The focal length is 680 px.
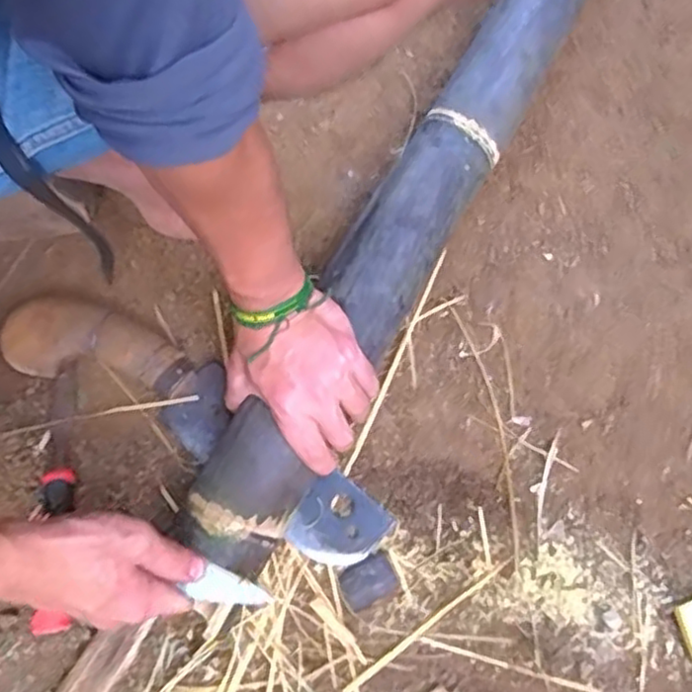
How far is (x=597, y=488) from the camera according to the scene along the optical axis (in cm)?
59.4

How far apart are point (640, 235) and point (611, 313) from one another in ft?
0.285

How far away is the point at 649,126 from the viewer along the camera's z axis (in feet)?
2.203

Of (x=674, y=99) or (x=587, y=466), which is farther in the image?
(x=674, y=99)

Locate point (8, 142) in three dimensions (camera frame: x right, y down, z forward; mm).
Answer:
(-214, -130, 429)

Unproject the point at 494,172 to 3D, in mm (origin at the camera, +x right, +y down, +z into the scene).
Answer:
(151, -177, 667)

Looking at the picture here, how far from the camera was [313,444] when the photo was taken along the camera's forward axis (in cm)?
52.8

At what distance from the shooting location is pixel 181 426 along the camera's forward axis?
619mm

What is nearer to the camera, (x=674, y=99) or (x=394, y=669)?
(x=394, y=669)

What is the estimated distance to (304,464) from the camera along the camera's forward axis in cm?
53.3

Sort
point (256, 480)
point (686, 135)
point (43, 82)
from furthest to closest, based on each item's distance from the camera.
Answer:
point (686, 135)
point (256, 480)
point (43, 82)

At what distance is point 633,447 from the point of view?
0.596 meters

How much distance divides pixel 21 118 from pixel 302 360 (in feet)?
0.809

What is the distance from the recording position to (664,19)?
69.6cm

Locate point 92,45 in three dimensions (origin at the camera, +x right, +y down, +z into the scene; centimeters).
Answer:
(-10.4, -12.3, 27.0)

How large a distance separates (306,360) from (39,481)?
27.8 centimetres

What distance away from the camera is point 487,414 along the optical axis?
2.016ft

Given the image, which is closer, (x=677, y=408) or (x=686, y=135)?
(x=677, y=408)

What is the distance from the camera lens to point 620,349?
618mm

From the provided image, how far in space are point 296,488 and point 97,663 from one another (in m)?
0.200

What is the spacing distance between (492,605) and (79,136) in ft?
1.549

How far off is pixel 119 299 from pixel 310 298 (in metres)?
0.234

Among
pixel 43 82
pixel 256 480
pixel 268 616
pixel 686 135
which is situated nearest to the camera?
pixel 43 82
